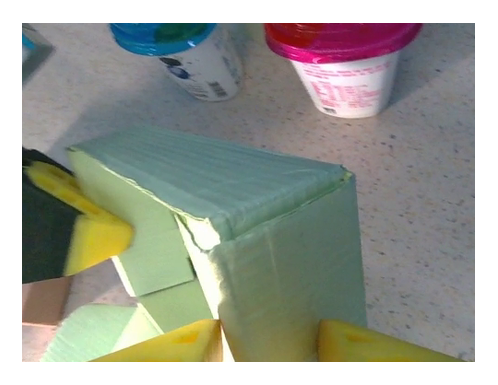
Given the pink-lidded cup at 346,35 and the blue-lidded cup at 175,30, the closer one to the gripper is the pink-lidded cup.
